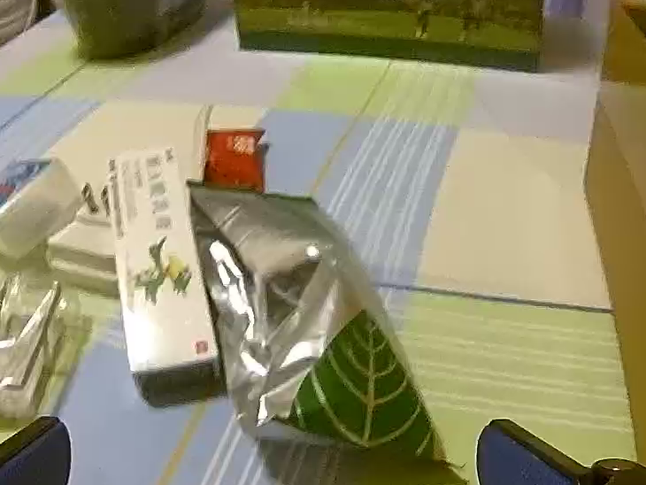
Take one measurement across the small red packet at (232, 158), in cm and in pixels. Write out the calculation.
Physical size ≈ 3.8 cm
Opposite edges: (204, 158), (263, 160)
Size in pixels = √((263 − 204)² + (160 − 158)²) = 59 px
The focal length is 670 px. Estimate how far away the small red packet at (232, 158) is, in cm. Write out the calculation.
Distance = focal length × physical size ÷ size in pixels = 670 × 3.8 ÷ 59 = 43.2 cm
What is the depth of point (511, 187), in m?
0.396
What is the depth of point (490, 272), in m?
0.339
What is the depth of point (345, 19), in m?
0.542
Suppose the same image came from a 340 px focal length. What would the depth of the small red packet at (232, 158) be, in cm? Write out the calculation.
Distance = focal length × physical size ÷ size in pixels = 340 × 3.8 ÷ 59 = 21.9 cm
